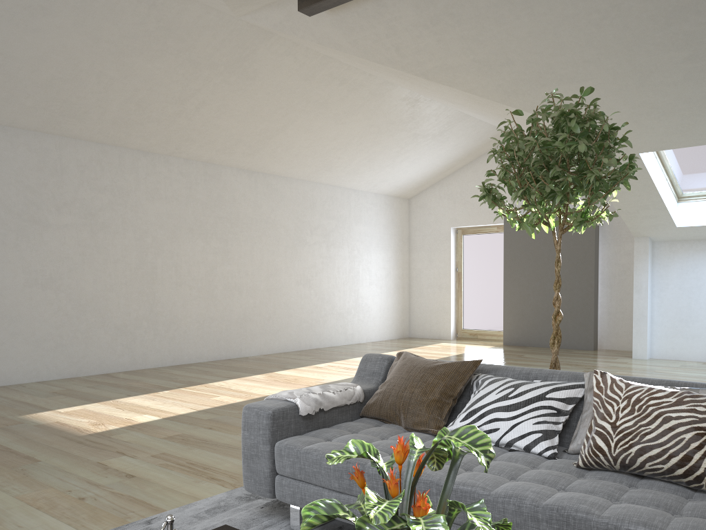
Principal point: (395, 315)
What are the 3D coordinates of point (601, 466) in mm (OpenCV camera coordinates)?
(717, 522, 2128)

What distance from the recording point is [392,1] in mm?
5329

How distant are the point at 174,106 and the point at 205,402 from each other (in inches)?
143

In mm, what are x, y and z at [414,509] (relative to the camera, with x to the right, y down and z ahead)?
(34, 342, 1080)

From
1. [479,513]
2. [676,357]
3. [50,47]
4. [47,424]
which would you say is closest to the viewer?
[479,513]

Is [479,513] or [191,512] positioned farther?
[191,512]

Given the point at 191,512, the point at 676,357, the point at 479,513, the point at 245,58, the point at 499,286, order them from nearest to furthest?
1. the point at 479,513
2. the point at 191,512
3. the point at 245,58
4. the point at 676,357
5. the point at 499,286

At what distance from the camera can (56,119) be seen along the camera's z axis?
667 cm

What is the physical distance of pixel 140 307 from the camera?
7784 millimetres

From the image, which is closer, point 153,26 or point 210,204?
point 153,26

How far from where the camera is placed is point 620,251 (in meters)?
9.76

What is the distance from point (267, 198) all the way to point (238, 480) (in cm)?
668

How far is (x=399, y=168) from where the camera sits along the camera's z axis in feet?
35.0

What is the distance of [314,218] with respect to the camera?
1017 centimetres

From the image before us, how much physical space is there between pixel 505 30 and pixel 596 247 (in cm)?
513

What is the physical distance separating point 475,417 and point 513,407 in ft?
0.56

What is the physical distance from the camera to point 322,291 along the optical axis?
10.4 metres

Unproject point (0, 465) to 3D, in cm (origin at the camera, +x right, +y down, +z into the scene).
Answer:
(-236, 89, 365)

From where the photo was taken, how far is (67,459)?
3.78 meters

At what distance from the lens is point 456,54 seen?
5.81 meters

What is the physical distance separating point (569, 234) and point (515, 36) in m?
5.00

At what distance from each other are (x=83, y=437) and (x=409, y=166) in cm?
766

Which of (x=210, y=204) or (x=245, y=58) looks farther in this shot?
(x=210, y=204)
